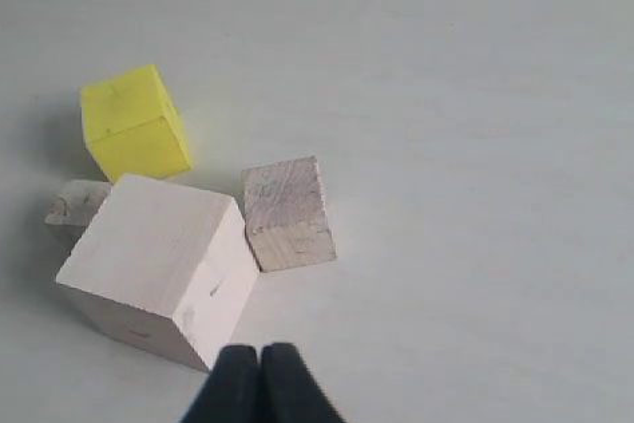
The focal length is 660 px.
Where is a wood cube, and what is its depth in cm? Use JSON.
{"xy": [162, 269], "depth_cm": 36.0}
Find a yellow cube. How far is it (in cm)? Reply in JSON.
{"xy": [133, 122], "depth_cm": 45.9}
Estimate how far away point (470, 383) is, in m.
0.36
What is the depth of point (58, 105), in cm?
59.6
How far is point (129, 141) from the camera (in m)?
0.47
